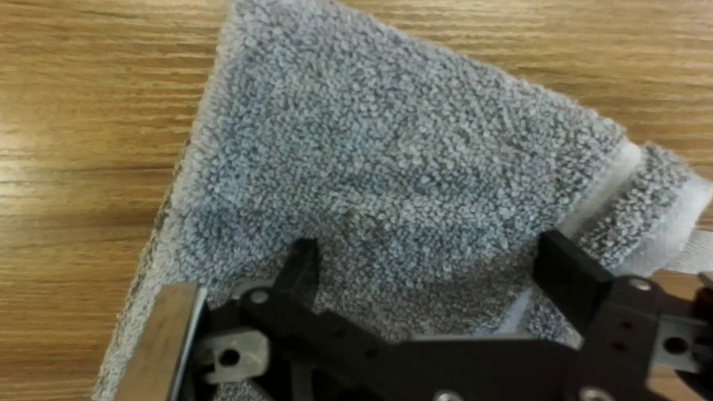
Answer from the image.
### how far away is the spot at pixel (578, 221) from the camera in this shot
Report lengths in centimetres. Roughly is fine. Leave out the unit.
15

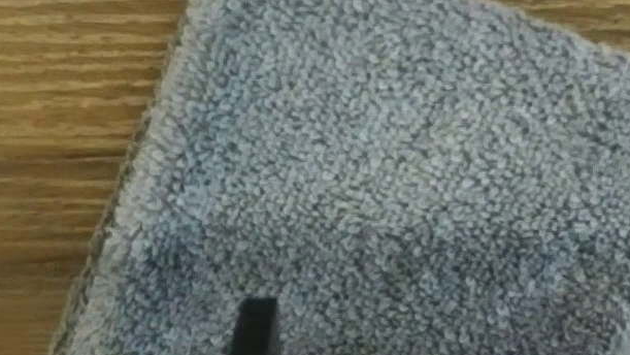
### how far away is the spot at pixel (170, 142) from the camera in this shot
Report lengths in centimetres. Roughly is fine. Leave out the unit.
18

